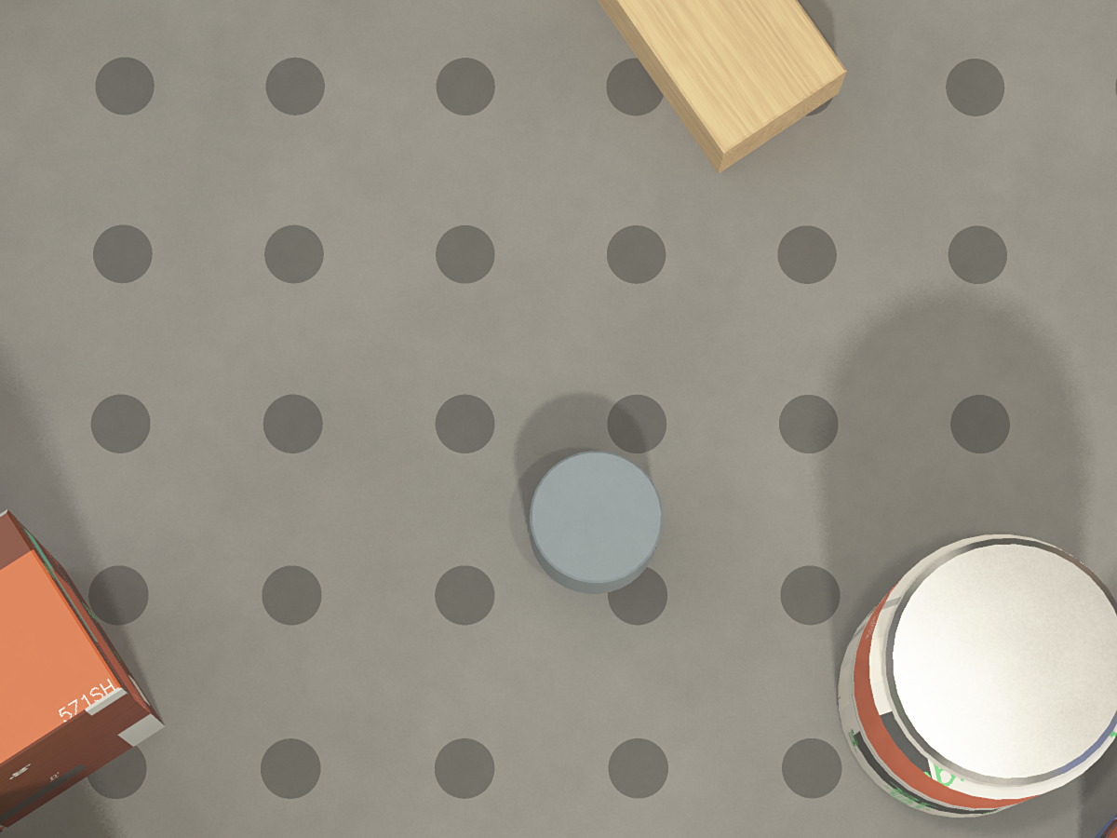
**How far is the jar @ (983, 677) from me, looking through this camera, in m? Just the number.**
1.2

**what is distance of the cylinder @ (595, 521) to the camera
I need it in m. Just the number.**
1.4

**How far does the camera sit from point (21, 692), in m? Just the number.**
1.2

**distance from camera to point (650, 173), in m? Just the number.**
1.4

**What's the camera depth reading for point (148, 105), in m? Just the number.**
1.4

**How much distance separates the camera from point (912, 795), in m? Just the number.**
1.3

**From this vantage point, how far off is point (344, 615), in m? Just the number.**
1.4

